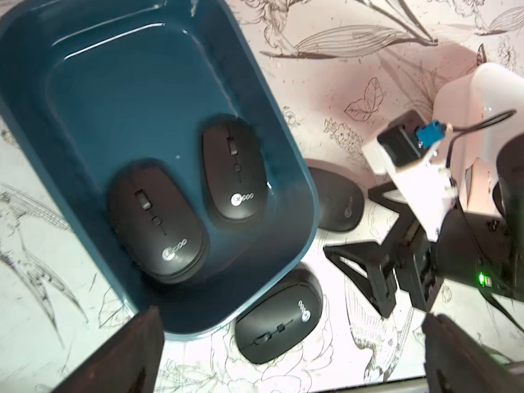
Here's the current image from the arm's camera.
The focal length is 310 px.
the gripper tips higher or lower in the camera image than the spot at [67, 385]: higher
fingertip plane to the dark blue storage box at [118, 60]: 8 inches
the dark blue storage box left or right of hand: left
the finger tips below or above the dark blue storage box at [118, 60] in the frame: below
